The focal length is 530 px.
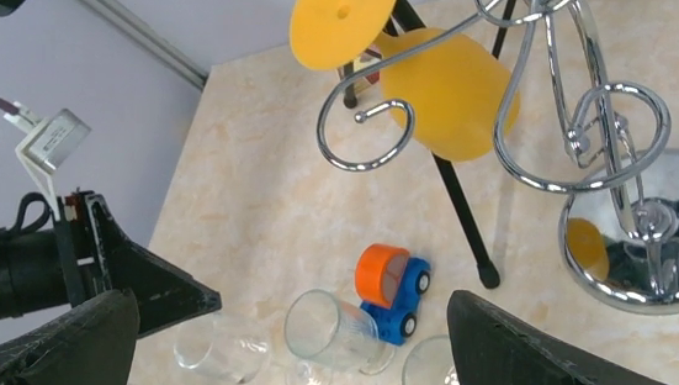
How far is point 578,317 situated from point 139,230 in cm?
77.7

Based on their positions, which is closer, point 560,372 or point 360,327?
point 560,372

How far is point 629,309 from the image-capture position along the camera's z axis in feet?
1.495

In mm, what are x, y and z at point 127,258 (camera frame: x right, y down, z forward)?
(-141, 44, 343)

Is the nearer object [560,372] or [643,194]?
[560,372]

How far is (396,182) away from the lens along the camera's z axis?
0.667m

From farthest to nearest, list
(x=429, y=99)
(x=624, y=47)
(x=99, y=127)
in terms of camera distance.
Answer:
1. (x=99, y=127)
2. (x=624, y=47)
3. (x=429, y=99)

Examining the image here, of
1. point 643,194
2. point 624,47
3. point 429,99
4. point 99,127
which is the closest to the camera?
point 429,99

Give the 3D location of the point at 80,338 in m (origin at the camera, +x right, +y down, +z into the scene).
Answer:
(-0.053, 0.030, 0.104)

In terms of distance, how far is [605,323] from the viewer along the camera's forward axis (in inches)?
18.39

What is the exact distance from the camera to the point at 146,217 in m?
0.995

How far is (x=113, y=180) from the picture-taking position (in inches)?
37.28

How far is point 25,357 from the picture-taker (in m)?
0.088

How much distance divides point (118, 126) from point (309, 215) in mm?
456

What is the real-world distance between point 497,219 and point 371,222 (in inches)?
6.16

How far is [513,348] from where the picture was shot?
10.5 centimetres

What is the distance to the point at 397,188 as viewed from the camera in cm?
66.1

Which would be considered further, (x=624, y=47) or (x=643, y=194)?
(x=624, y=47)

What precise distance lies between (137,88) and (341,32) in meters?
0.798

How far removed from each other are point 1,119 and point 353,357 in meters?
0.670

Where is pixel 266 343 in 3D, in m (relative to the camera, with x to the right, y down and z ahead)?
(-0.078, 0.161, 0.556)

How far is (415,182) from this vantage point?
64.9cm

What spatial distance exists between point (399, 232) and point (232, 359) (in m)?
0.249
